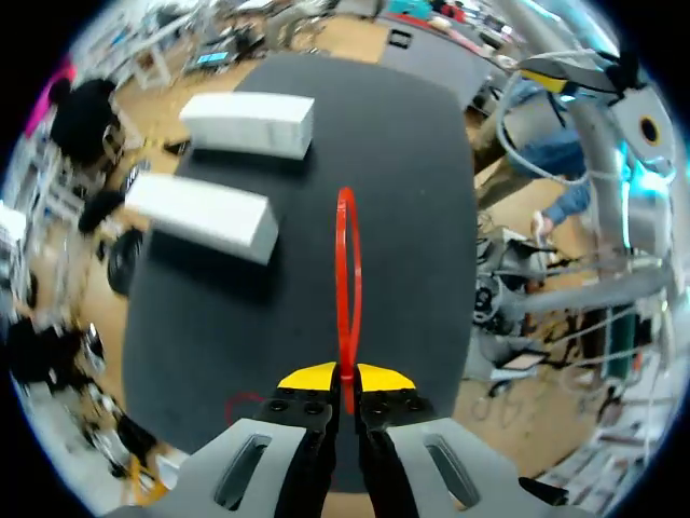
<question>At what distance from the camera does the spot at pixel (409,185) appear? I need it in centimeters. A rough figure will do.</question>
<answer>Approximately 44 cm.</answer>
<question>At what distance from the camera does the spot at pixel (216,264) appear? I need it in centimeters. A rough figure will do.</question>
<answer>Approximately 34 cm.</answer>
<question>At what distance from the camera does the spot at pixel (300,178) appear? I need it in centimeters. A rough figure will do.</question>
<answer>Approximately 40 cm.</answer>
